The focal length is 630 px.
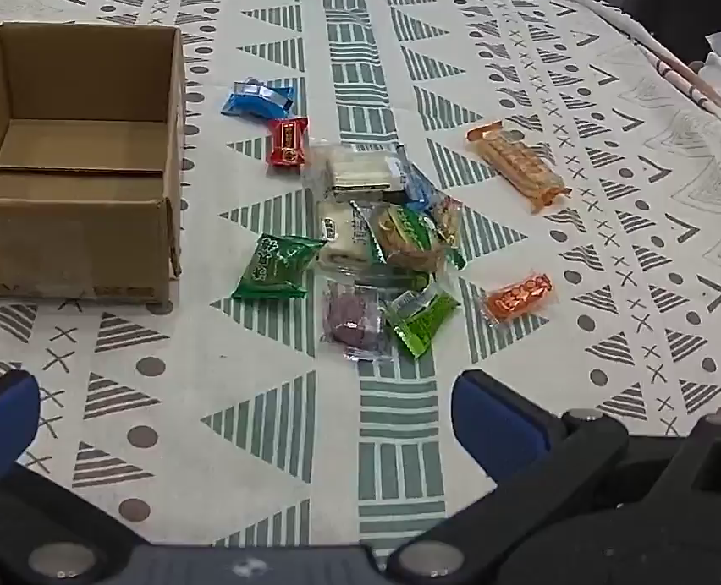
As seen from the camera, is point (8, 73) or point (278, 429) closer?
point (278, 429)

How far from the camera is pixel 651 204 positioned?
1.900 feet

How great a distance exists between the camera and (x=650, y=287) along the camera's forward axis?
50.8 cm

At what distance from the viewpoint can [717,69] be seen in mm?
754

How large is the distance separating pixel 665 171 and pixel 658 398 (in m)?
0.288

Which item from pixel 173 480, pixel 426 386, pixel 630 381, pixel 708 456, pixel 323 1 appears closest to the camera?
pixel 708 456

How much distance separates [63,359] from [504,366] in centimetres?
29.3

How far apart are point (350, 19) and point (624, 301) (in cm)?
43.4

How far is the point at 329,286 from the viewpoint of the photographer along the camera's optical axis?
42.4 centimetres

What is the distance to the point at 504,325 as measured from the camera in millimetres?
453

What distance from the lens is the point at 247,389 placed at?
37.8 cm

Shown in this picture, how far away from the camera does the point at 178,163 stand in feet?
1.230

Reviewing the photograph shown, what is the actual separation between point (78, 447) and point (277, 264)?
16.8 centimetres

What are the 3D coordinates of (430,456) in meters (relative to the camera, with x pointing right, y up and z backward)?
(0.046, -0.103, -0.385)

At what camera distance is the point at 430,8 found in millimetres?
723

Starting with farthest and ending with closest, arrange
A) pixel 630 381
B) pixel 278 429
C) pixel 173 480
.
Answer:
pixel 630 381 → pixel 278 429 → pixel 173 480

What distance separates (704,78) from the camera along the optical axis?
770 millimetres

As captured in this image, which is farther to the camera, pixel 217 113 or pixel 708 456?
pixel 217 113

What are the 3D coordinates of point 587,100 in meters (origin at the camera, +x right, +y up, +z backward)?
(0.268, 0.211, -0.668)

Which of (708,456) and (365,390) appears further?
(365,390)

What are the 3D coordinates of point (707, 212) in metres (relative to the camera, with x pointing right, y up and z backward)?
(0.369, 0.072, -0.587)

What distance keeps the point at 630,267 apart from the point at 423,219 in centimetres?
21.0

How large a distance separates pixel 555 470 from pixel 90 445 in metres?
0.315
